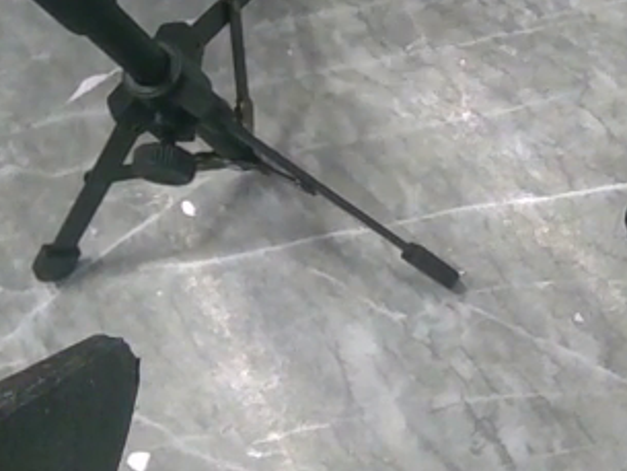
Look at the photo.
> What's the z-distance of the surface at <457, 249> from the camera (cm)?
34.4
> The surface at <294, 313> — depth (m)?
0.360
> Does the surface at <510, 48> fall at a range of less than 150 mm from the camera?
no
